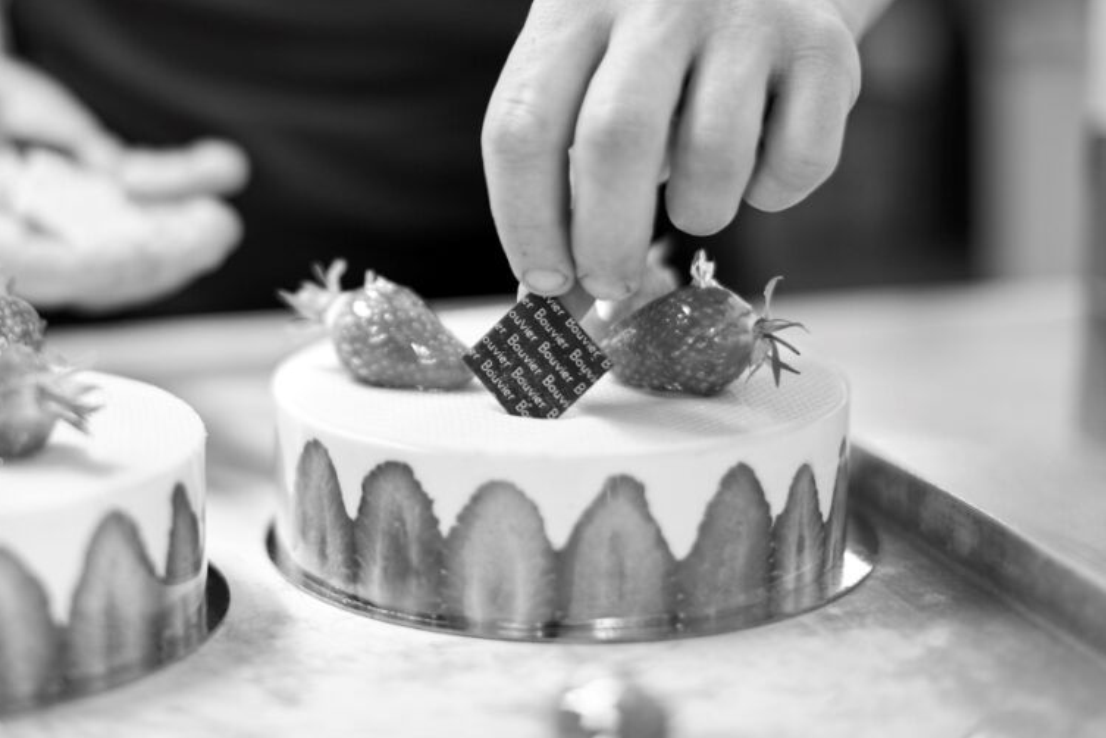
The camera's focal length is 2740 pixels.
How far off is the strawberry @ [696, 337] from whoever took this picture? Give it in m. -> 0.735 metres
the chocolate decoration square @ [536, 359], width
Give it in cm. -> 3.2 centimetres
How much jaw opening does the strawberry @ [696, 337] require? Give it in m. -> 0.038 metres
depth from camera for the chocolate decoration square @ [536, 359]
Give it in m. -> 0.725 metres
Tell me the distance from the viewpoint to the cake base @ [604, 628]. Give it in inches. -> 27.7 inches
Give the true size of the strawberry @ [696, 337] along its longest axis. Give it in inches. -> 2.1 inches
